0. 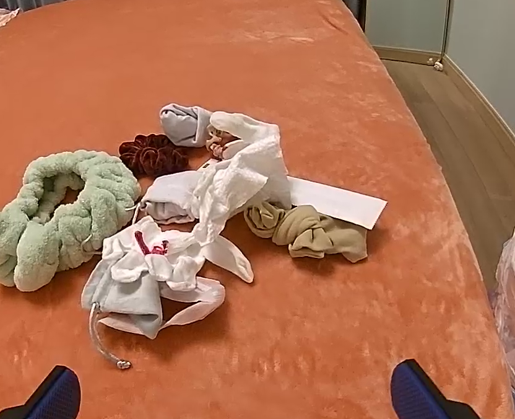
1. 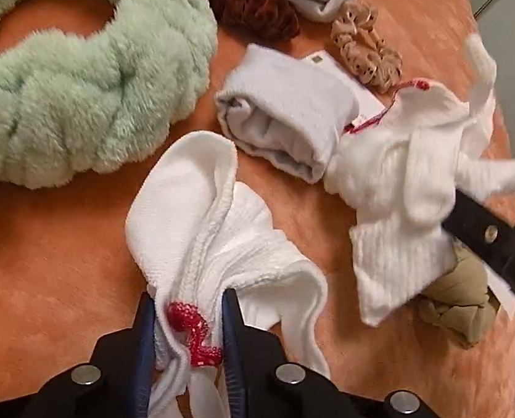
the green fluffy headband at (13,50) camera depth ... 94 mm
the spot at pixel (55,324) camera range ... 121 mm
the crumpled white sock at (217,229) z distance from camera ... 120 mm
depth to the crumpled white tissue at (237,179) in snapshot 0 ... 319 mm
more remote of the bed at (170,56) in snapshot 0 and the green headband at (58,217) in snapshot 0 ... The bed
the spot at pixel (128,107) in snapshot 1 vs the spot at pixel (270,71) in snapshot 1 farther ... The spot at pixel (270,71) in snapshot 1
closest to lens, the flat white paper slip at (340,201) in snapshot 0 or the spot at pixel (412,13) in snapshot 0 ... The flat white paper slip at (340,201) in snapshot 0
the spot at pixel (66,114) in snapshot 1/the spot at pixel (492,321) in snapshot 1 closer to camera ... The spot at pixel (66,114) in snapshot 1
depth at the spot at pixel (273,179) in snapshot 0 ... 352 mm
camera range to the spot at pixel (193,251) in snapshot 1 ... 115 mm
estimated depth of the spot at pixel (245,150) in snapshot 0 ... 324 mm
